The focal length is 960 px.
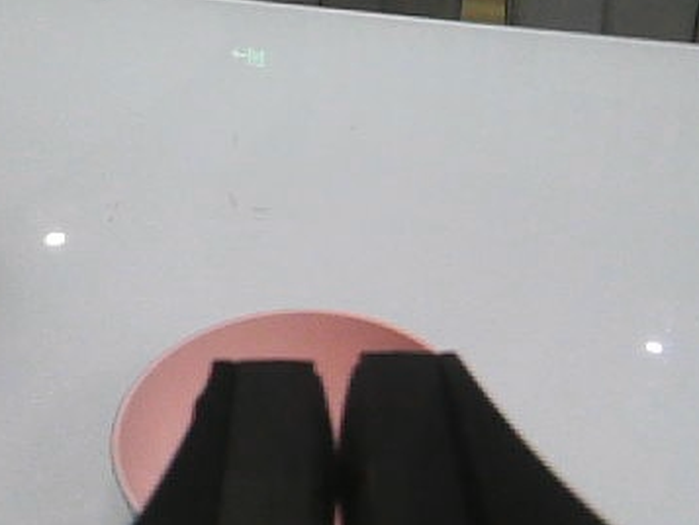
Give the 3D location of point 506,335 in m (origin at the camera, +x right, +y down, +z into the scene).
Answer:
(0.079, 0.036, 0.495)

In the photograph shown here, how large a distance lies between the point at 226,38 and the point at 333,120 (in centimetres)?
20.5

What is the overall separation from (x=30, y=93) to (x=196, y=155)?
0.185m

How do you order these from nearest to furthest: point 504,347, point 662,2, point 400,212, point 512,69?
1. point 504,347
2. point 400,212
3. point 512,69
4. point 662,2

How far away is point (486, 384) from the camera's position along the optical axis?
465 millimetres

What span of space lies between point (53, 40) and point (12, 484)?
551 millimetres

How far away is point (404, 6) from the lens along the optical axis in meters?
1.310

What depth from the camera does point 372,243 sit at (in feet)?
1.860

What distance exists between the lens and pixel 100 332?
491 millimetres

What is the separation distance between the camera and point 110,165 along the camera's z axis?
0.646 m

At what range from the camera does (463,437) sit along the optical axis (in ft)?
0.312

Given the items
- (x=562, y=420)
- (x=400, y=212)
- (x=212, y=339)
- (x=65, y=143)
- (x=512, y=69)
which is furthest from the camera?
(x=512, y=69)

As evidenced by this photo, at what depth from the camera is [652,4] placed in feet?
4.006

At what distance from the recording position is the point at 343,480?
94 mm

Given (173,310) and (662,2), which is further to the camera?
(662,2)

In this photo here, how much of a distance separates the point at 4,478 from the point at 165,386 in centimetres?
8.4

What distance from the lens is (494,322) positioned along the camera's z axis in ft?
1.661

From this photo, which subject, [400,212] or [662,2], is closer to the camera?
[400,212]

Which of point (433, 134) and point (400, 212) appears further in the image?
point (433, 134)

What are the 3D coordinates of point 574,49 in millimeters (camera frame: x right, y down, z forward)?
(199, -187, 846)

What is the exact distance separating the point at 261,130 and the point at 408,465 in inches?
24.47

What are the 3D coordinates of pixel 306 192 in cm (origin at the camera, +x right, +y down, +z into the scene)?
(-2.8, -4.5, 61.8)

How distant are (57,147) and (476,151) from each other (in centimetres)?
29.5
